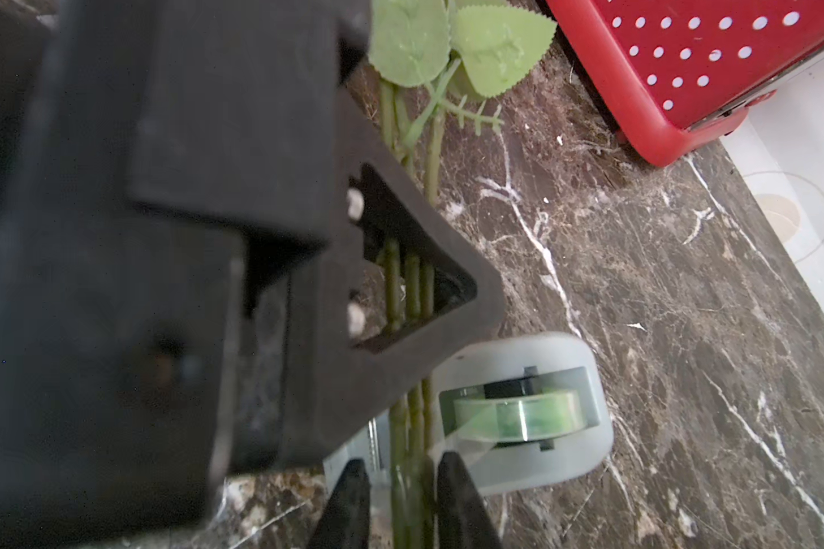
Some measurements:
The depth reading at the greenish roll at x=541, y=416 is 136 mm.
